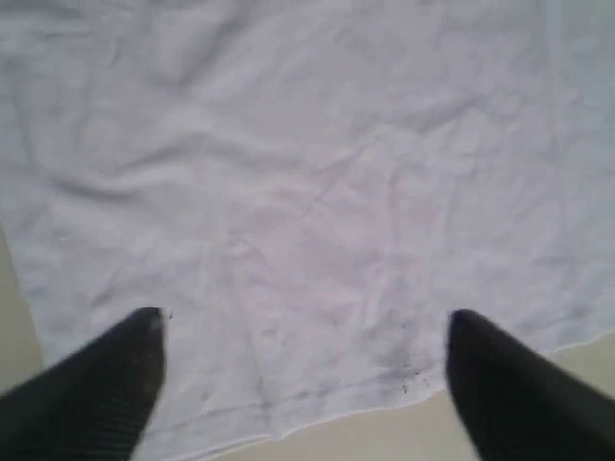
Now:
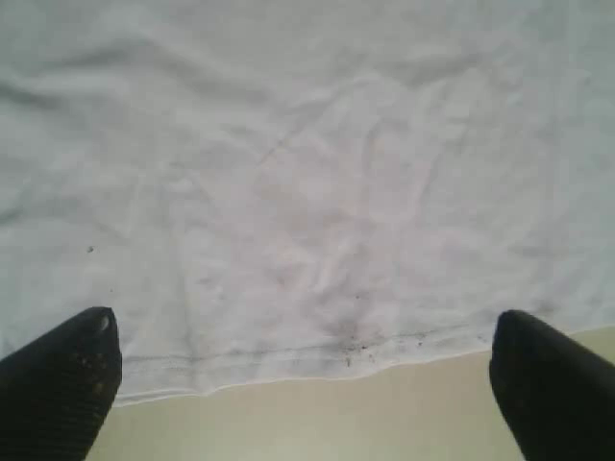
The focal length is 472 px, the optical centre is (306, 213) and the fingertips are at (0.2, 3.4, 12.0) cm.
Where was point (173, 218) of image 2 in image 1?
[235, 279]
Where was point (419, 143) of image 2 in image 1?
[436, 181]
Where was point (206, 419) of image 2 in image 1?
out of view
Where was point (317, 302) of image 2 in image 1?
[368, 336]
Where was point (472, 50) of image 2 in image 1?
[471, 92]
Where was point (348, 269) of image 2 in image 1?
[391, 302]
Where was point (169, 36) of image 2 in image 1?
[219, 125]
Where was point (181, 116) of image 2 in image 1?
[233, 190]
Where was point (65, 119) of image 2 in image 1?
[142, 209]
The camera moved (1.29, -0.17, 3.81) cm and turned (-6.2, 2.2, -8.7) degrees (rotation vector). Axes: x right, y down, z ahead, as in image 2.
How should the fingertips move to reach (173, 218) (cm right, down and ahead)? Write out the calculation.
Match in image 1: (235, 279)
Lens distortion: small
Without the rotation = (235, 279) rotated by (6.2, -2.2, 8.7) degrees = (212, 215)
Disparity in x = 212 - 173 = 39 px
Pixels from centre = 212 - 306 = -94 px
Depth = (focal length · move right - pixels from centre · move ahead) / disparity = (472 · 1.29 - (-94) · 3.81) / 39 = (608.88 - (-358.14)) / 39 = 967.02 / 39 = 24.8 cm
Right of the camera = (x - centre x) · depth / focal length = (173 - 306) · 24.8 / 472 = -7.0 cm
Down from the camera = (y - centre y) · depth / focal length = (218 - 213) · 24.8 / 472 = 0.3 cm
Offset = (right, down, depth) - fingertips = (-7.0, 0.3, 24.8) - (0.2, 3.4, 12.0) = (-7.2, -3.1, 12.8) cm
Between the fingers? no
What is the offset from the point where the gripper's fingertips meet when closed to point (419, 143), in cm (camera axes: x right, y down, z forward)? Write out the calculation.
Match in image 1: (436, 181)
Lens distortion: small
Without the rotation = (436, 181) rotated by (6.2, -2.2, 8.7) degrees = (425, 149)
Disparity in x = 425 - 419 = 6 px, too small to triangulate
Estimated depth ≈ 27.0 cm
Right of the camera = (x - centre x) · depth / focal length = (419 - 306) · 27.0 / 472 = 6.5 cm
Down from the camera = (y - centre y) · depth / focal length = (143 - 213) · 27.0 / 472 = -4.0 cm
Offset = (right, down, depth) - fingertips = (6.5, -4.0, 27.0) - (0.2, 3.4, 12.0) = (6.3, -7.4, 15.0) cm
Between the fingers? no
